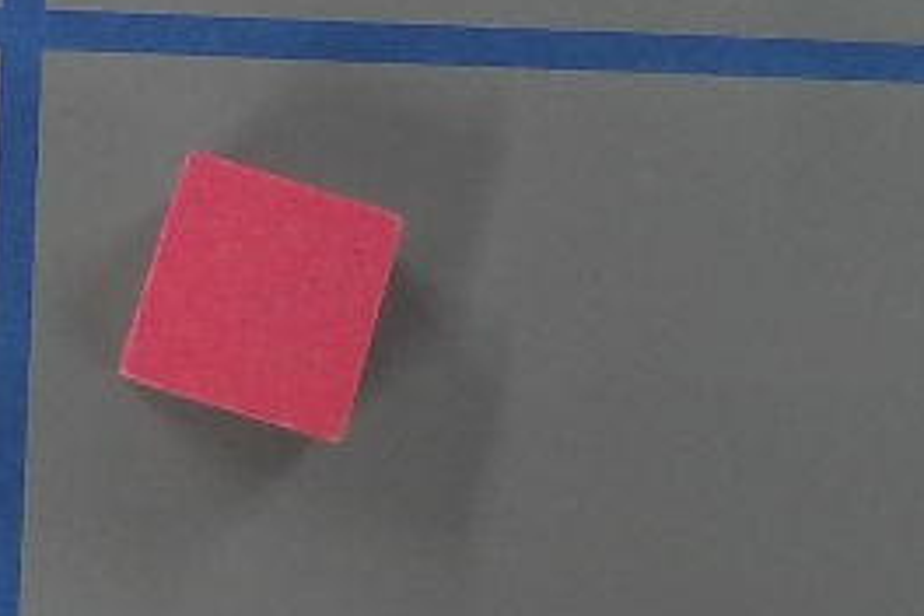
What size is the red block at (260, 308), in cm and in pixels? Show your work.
Physical span ≈ 5.0 cm
Opposite edges: (230, 408), (298, 183)
Span in the image = √((298 - 230)² + (408 - 183)²) = 235 px
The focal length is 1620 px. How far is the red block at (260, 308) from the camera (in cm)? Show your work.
Depth = focal length × physical span / span in the image = 1620 × 5.0 / 235 = 34.5 cm
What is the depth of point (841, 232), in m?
0.407
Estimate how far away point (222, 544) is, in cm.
39.0
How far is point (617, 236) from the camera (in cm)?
40.3
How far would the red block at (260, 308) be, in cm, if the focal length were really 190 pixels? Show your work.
Depth = focal length × physical span / span in the image = 190 × 5.0 / 235 = 4.0 cm
